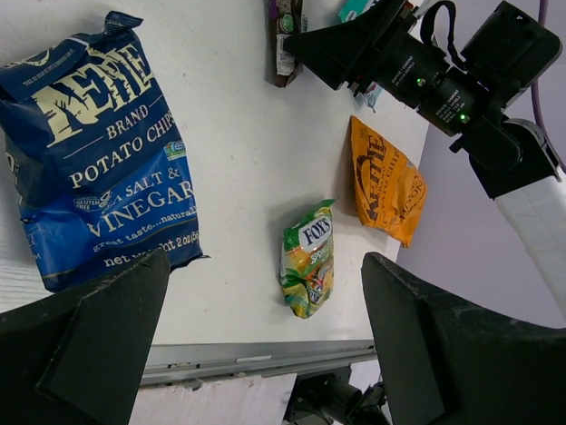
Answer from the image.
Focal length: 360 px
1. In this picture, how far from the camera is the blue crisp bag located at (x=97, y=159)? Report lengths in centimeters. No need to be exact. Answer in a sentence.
From the viewpoint of this photo, the blue crisp bag located at (x=97, y=159) is 21cm away.
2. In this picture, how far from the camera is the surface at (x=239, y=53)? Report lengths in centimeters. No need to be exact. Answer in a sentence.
From the viewpoint of this photo, the surface at (x=239, y=53) is 36cm away.
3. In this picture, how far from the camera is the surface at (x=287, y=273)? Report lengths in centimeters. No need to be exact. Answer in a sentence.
From the viewpoint of this photo, the surface at (x=287, y=273) is 46cm away.
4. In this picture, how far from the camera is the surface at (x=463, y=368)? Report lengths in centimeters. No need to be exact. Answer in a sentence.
From the viewpoint of this photo, the surface at (x=463, y=368) is 7cm away.
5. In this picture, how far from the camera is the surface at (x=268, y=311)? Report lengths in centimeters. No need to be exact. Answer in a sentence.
From the viewpoint of this photo, the surface at (x=268, y=311) is 47cm away.
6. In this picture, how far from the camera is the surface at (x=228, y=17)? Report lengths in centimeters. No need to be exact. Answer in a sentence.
From the viewpoint of this photo, the surface at (x=228, y=17) is 34cm away.
